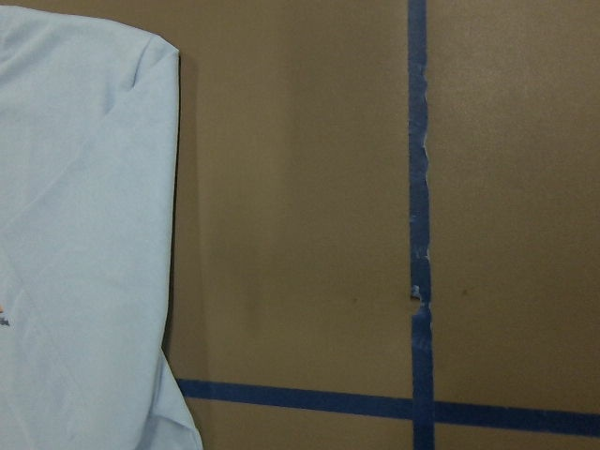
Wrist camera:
**What depth would a depth sensor at the camera report for the point at [425, 75], in centimeters?**
23.7

**Tell me if the point at [243, 90] is beyond 60 cm from the camera. True or false?**
False.

**depth of the point at [349, 52]
(in centimeters)**
25.3

**How far does the point at [349, 52] sit from the point at [324, 88], in centimeters?**
2.5

**Which is nearest the camera out of the point at [526, 249] and the point at [324, 88]?**
point at [526, 249]

**The point at [117, 151] — depth, in centimeters?**
28.6

**Looking at this photo, what's the depth of the point at [61, 45], in centimeters?**
31.7

